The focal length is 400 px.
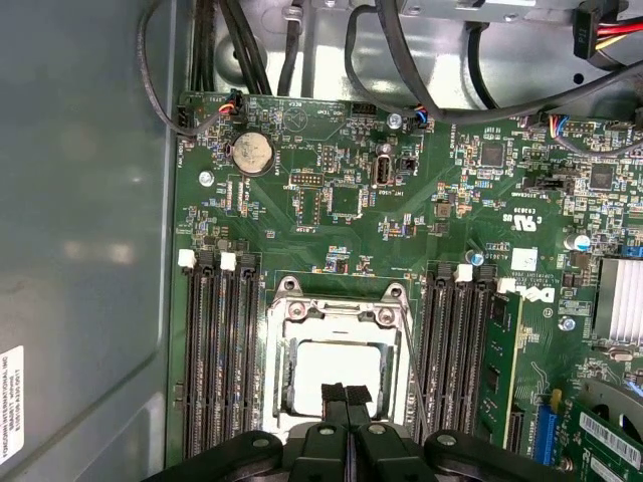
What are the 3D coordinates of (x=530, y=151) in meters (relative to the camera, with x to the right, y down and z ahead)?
(0.108, -0.049, 0.203)

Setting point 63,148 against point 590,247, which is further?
point 590,247

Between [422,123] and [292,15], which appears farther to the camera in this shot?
[292,15]

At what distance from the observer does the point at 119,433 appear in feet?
0.55

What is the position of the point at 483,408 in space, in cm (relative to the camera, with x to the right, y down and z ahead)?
(8.4, 8.4, 20.3)

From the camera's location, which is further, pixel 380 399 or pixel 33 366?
pixel 380 399

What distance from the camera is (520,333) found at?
211mm

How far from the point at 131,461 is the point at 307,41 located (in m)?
0.23

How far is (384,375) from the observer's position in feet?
0.69

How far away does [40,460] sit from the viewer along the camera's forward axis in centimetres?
12.0

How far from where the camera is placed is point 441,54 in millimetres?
212

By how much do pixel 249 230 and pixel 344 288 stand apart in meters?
0.06

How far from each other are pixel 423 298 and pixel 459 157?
0.249ft

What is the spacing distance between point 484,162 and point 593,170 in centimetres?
5.7

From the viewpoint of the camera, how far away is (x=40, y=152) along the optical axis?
0.363 ft

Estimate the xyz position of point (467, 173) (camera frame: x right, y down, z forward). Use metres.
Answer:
(0.076, -0.038, 0.205)

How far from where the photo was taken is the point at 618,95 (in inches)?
8.37

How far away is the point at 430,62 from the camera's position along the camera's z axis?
21.3 cm

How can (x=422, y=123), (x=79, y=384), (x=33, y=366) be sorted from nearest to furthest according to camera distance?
1. (x=33, y=366)
2. (x=79, y=384)
3. (x=422, y=123)

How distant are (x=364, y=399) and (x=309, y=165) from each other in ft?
0.38

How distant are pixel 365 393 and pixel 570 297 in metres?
0.14

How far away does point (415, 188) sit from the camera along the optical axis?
205mm

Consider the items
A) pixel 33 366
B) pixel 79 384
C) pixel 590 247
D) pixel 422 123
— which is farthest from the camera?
pixel 590 247
